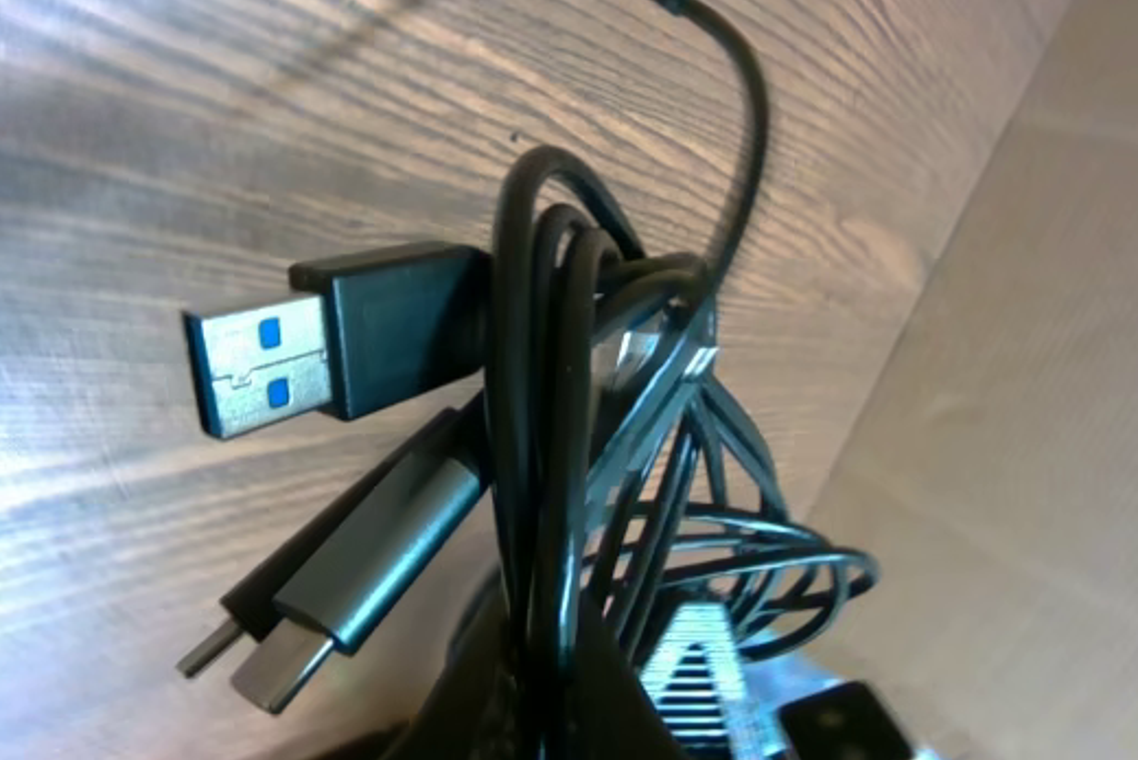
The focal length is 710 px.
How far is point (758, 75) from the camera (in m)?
0.377
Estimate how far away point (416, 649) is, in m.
0.405
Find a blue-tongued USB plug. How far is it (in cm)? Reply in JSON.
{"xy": [259, 360], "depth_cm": 8.8}
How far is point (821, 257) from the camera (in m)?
0.530
